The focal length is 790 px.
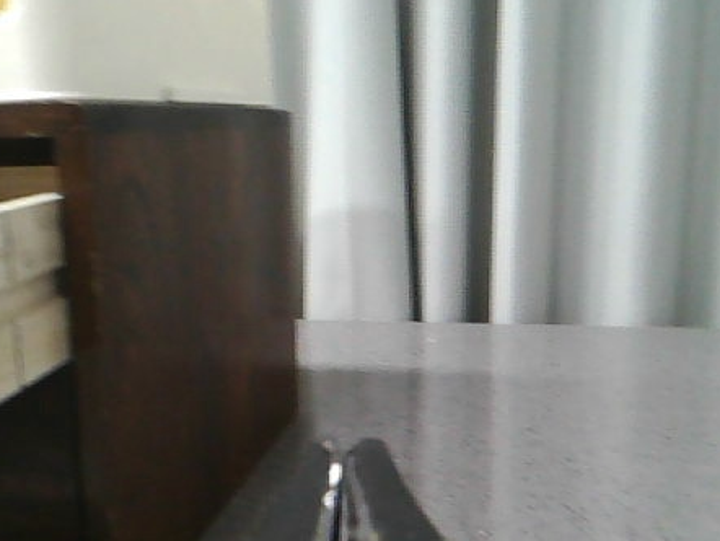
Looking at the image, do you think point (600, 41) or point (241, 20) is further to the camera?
point (600, 41)

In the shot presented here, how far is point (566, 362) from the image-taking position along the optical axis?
65.1 cm

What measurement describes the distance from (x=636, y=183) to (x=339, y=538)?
0.689 m

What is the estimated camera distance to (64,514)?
304 millimetres

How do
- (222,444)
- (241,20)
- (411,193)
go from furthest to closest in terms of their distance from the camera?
(411,193), (241,20), (222,444)

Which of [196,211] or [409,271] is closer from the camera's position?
[196,211]

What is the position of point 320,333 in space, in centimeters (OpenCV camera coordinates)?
(-3.8, 6.0, 76.3)

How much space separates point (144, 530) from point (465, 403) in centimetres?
29.2

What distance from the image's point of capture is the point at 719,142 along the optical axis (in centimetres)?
72.4

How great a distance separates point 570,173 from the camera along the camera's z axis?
0.765 m

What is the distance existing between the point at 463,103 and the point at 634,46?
0.155m

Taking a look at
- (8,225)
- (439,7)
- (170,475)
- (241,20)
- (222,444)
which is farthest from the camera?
(439,7)

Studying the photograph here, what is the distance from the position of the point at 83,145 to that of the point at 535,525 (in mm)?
274

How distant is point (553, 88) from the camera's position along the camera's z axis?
0.751m

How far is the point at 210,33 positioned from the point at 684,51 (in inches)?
19.21

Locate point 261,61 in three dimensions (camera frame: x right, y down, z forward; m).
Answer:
(-0.059, -0.125, 0.479)

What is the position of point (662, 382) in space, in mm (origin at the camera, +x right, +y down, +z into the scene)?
(224, 83, 599)

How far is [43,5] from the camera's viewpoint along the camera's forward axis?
28.2cm

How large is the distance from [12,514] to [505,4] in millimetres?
604

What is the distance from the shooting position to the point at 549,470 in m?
0.456

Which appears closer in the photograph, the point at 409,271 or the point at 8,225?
the point at 8,225

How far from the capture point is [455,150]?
0.759m

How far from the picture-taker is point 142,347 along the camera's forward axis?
1.036 feet
